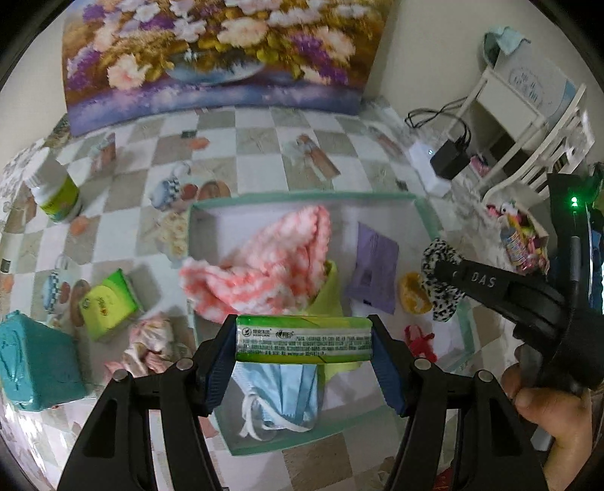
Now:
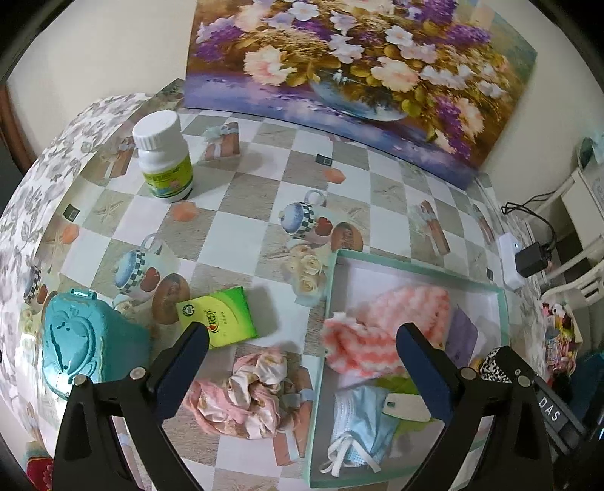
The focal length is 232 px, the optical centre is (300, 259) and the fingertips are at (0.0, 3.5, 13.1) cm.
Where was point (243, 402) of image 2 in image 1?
[139, 373]
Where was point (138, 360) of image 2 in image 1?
[67, 362]
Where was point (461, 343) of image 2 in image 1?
[370, 261]
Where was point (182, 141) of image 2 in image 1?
[60, 167]
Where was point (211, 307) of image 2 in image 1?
[99, 294]
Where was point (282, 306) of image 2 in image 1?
[161, 275]
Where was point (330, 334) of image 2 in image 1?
[190, 284]
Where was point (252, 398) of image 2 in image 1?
[148, 367]
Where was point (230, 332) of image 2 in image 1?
[116, 310]
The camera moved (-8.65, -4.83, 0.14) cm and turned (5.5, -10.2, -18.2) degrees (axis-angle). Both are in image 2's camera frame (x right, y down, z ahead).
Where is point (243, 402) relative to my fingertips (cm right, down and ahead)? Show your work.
Same point in image 1: (139, 373)
Lens distortion: too large to triangulate
Estimated depth ~ 15.5 cm
Right of the camera ~ -4.6 cm
Down from the camera ~ 11.3 cm
From the fingertips = (right, down, depth) - fingertips = (-4.6, 11.3, 15.5) - (0.0, 3.5, 13.1) = (-4.6, 7.8, 2.4) cm
Would closing now pinch that exact spot? no
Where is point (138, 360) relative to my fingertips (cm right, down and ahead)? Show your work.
Same point in image 1: (67, 362)
Lens distortion: too large to triangulate
Estimated depth ~ 14.4 cm
Right of the camera ~ -13.4 cm
Down from the camera ~ 8.3 cm
From the fingertips = (right, down, depth) - fingertips = (-13.4, 8.3, 14.4) - (0.0, 3.5, 13.1) = (-13.4, 4.8, 1.3) cm
Would closing now pinch that exact spot? no
